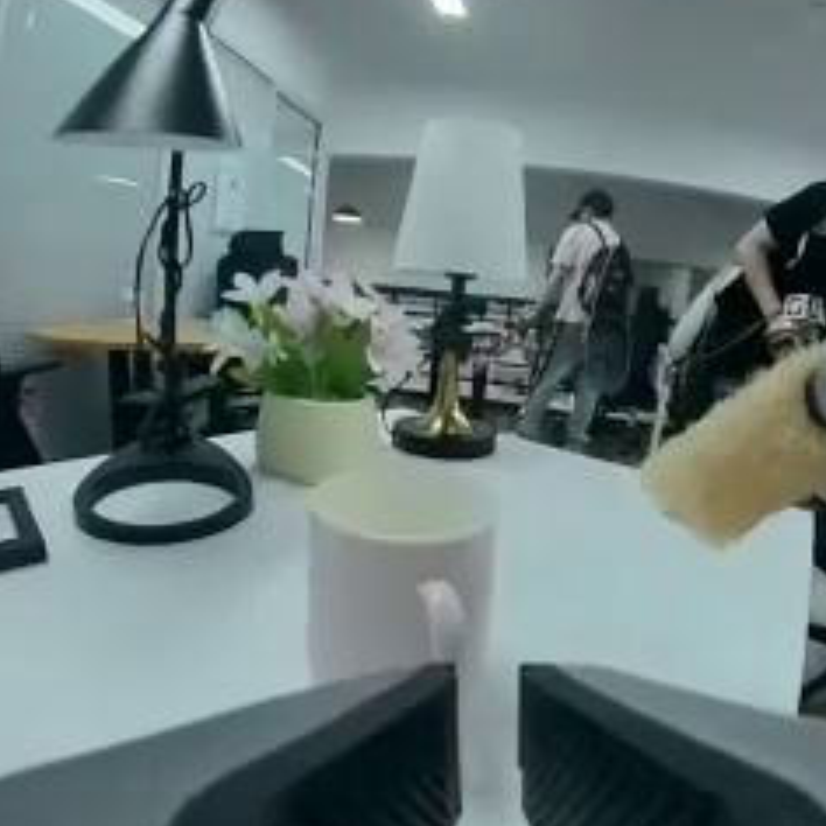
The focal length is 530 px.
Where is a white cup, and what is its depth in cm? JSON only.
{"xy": [397, 526], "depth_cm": 18.8}
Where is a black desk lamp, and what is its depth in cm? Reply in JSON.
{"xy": [159, 96], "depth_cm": 29.4}
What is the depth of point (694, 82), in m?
3.595
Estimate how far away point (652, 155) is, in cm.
389.4
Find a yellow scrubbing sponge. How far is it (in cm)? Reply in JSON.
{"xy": [757, 453], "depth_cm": 18.4}
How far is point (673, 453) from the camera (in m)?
0.204
